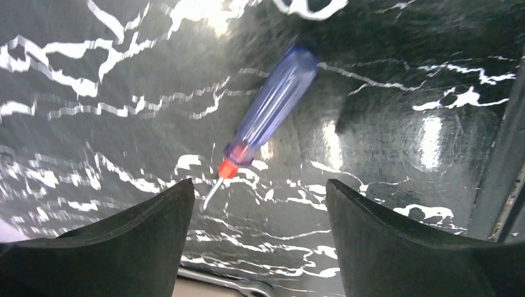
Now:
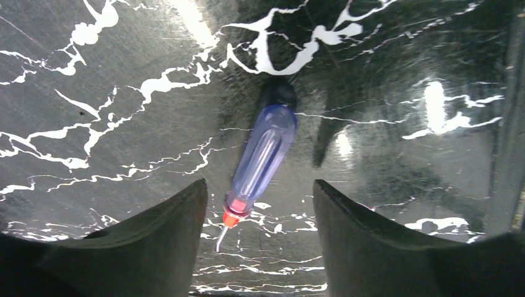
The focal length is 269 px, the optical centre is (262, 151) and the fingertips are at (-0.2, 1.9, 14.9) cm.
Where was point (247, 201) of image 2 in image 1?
[249, 150]
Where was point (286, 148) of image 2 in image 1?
[301, 93]
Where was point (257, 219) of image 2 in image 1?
[251, 181]
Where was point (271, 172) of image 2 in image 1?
[279, 120]
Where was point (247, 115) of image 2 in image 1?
[270, 58]
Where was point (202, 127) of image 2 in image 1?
[222, 65]
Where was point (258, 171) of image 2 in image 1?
[268, 115]
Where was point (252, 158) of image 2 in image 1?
[265, 100]
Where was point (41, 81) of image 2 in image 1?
out of view
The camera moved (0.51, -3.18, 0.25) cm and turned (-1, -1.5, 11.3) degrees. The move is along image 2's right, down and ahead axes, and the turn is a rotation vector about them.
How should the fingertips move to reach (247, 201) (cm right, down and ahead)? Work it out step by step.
In image 1: (249, 150)
Lens distortion: small
With the camera's turn undone = (249, 150) rotated by (1, 1.5, -11.3) degrees = (256, 147)
Disparity in y = 147 - 201 = -54 px
Pixels from centre = 147 - 151 = -4 px
Depth = (focal length * move down - pixels from centre * move ahead) / disparity = (269 * (-3.18) - (-4) * 0.25) / (-54) = (-855.42 - (-1)) / (-54) = -854.42 / (-54) = 15.8 cm
Right of the camera = (x - centre x) * depth / focal length = (247 - 262) * 15.8 / 269 = -0.9 cm
Down from the camera = (y - centre y) * depth / focal length = (201 - 151) * 15.8 / 269 = 2.9 cm
Offset = (right, down, depth) - fingertips = (-0.9, 2.9, 15.8) - (-0.2, 1.9, 14.9) = (-0.7, 1.0, 0.9) cm
Would the fingertips close on that exact spot? maybe
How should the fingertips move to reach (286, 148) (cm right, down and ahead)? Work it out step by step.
In image 1: (301, 93)
Lens distortion: small
With the camera's turn undone = (301, 93) rotated by (1, 1.5, -11.3) degrees = (296, 81)
Disparity in y = 81 - 148 = -67 px
Pixels from centre = 81 - 151 = -70 px
Depth = (focal length * move down - pixels from centre * move ahead) / disparity = (269 * (-3.18) - (-70) * 0.25) / (-67) = (-855.42 - (-17.5)) / (-67) = -837.92 / (-67) = 12.5 cm
Right of the camera = (x - centre x) * depth / focal length = (286 - 262) * 12.5 / 269 = 1.1 cm
Down from the camera = (y - centre y) * depth / focal length = (148 - 151) * 12.5 / 269 = -0.1 cm
Offset = (right, down, depth) - fingertips = (1.1, -0.1, 12.5) - (-0.2, 1.9, 14.9) = (1.3, -2.0, -2.4) cm
Would the fingertips close on that exact spot? no
